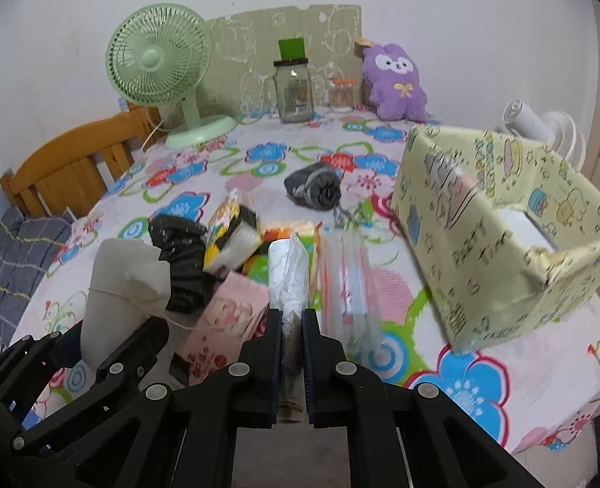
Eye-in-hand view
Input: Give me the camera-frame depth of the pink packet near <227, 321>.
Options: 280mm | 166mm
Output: 166mm
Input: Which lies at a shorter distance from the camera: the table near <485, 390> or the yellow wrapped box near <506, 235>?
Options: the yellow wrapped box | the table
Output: the yellow wrapped box
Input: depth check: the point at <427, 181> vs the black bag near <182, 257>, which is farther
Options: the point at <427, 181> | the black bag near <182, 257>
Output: the black bag near <182, 257>
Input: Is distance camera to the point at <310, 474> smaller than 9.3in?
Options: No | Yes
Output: Yes
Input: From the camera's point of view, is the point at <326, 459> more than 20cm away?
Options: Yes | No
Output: No
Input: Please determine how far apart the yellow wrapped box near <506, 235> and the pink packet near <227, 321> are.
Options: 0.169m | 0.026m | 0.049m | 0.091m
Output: 0.169m
